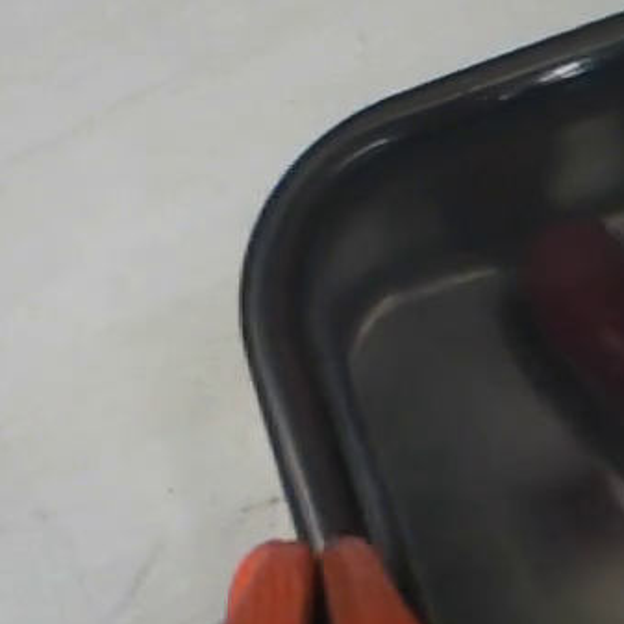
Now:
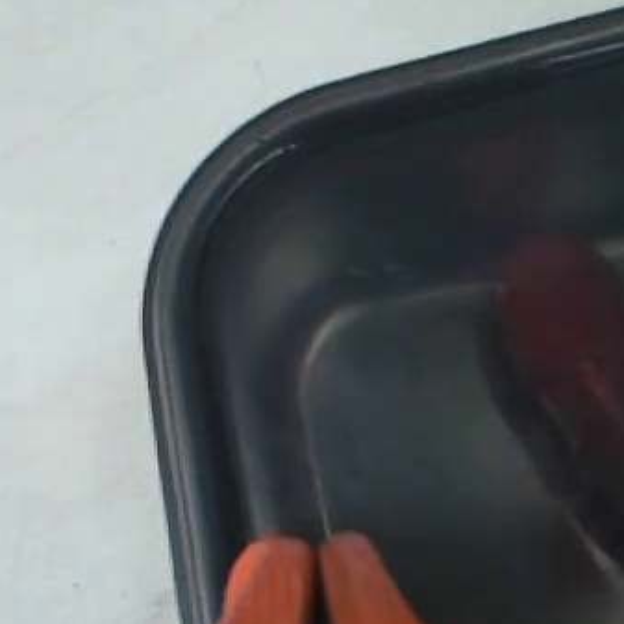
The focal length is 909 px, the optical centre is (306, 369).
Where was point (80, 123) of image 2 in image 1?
[190, 82]
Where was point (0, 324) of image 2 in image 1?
[111, 257]
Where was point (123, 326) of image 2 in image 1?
[221, 266]
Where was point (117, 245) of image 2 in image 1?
[219, 193]
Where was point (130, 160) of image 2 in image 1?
[235, 118]
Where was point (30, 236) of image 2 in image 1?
[141, 180]
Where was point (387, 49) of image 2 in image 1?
[475, 34]
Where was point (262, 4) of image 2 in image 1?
out of view
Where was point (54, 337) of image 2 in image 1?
[159, 272]
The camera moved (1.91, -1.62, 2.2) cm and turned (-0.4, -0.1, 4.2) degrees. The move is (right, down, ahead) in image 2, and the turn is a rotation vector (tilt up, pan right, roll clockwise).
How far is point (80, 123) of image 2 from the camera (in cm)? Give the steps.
Match in image 1: (190, 82)
Lens distortion: small
With the camera's turn undone = (190, 82) rotated by (0.4, 0.1, -4.2) degrees = (170, 84)
Disparity in x = 170 − 80 = 90 px
Pixels from centre = 170 − 306 = -136 px
Depth = (focal length × move right − pixels from centre × move ahead) ÷ disparity = (909 × 1.91 − (-136) × 2.2) ÷ 90 = (1736.19 − (-299.2)) ÷ 90 = 2035.39 ÷ 90 = 22.6 cm
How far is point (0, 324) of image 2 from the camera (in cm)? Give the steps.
Match in image 1: (111, 257)
Lens distortion: small
With the camera's turn undone = (111, 257) rotated by (0.4, 0.1, -4.2) degrees = (105, 265)
Disparity in x = 105 − 0 = 105 px
Pixels from centre = 105 − 306 = -201 px
Depth = (focal length × move right − pixels from centre × move ahead) ÷ disparity = (909 × 1.91 − (-201) × 2.2) ÷ 105 = (1736.19 − (-442.2)) ÷ 105 = 2178.39 ÷ 105 = 20.7 cm
